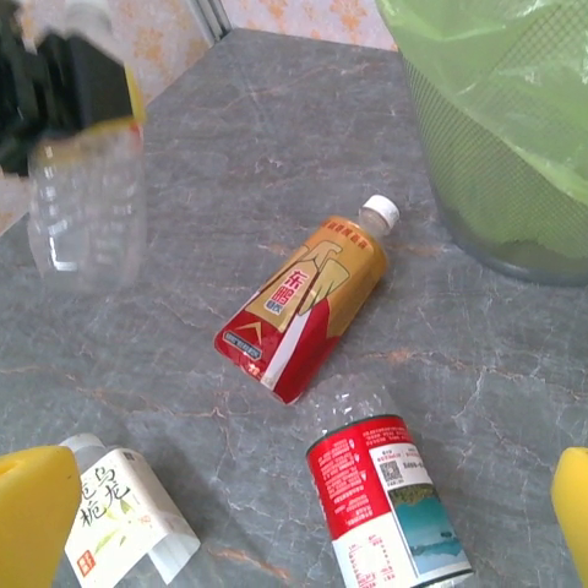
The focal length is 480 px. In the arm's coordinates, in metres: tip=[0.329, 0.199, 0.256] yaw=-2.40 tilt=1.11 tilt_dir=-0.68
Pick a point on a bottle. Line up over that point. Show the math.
Bottle: pixel (396, 539)
Where the gripper would land: (423, 569)
Error right in the image ~ -0.011 m
Error up in the image ~ 0.014 m
Image right, in the arm's axes = (cos(yaw), sin(yaw)) = (cos(-2.40), sin(-2.40)) = (-0.737, -0.675)
Image up, in the arm's axes = (-sin(yaw), cos(yaw)) = (0.675, -0.737)
Move = error right * image right + error up * image up = -0.011 * (-0.737, -0.675) + 0.014 * (0.675, -0.737) = (0.018, -0.003) m
Target = tip + move = (0.329, 0.199) + (0.018, -0.003) = (0.347, 0.196) m
Length of the move = sqrt(0.018**2 + (-0.003)**2) = 0.018 m
Lined up to begin with (within 0.02 m)? 0.018 < 0.02, so yes
